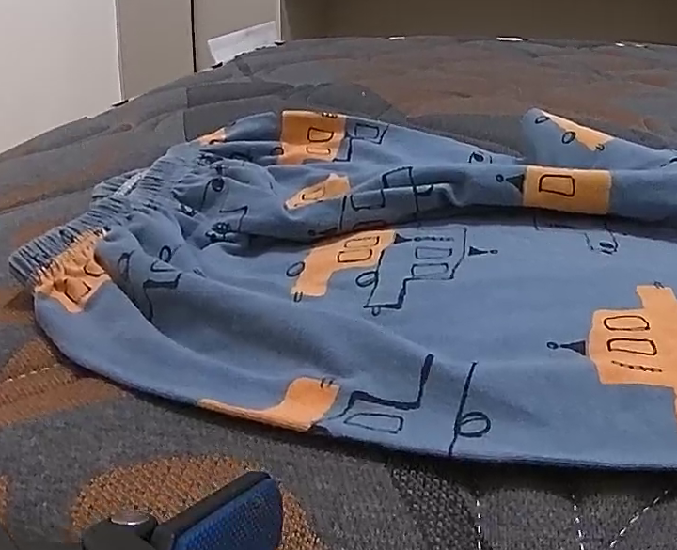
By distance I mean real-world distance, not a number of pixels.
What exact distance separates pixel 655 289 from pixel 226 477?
0.176m

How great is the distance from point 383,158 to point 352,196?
12.2 centimetres

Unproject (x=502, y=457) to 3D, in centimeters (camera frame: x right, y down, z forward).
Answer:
(4.1, 4.7, 17.2)

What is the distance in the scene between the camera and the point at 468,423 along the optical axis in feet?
0.614

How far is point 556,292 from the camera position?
0.839 ft

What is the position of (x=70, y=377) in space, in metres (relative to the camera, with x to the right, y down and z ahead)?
(-0.098, 0.034, 0.237)

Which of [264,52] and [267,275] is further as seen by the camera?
[264,52]

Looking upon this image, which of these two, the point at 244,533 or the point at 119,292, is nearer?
the point at 244,533

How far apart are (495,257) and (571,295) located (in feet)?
0.149

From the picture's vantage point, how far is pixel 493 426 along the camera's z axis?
0.186 meters

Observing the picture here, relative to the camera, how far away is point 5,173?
529mm

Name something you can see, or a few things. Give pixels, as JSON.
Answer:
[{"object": "bed", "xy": [408, 71]}]

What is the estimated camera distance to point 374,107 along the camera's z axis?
2.238 feet

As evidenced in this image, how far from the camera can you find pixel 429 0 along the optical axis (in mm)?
2110

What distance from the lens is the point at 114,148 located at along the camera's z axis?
0.578 meters

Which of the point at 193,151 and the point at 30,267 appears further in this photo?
the point at 193,151

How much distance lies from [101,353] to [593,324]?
0.565 ft

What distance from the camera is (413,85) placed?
0.797 metres
